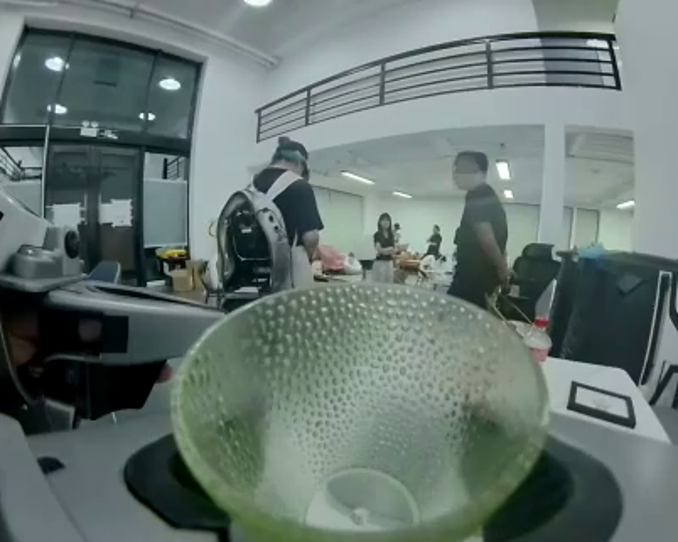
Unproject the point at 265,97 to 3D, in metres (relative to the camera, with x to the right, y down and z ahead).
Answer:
(-1.714, -3.958, 5.171)

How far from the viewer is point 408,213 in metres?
6.989

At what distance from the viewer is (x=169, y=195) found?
4536 millimetres

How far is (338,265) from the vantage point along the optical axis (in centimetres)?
737.2

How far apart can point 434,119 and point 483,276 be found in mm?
2438

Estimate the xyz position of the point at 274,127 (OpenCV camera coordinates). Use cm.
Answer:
(-138.7, -300.4, 495.7)

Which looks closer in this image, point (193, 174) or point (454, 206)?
point (193, 174)

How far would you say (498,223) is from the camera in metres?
1.258

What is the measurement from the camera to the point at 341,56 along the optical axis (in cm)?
378.5

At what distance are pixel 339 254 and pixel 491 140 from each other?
5310mm

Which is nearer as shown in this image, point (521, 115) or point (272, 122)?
point (521, 115)

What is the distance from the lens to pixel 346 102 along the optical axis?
12.422 ft

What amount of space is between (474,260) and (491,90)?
244.8 cm

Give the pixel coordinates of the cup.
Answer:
(363, 419)

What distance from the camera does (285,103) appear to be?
4.722 meters

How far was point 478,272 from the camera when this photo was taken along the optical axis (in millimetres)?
1360

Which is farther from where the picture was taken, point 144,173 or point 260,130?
point 260,130

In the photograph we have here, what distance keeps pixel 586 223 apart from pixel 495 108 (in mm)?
4987
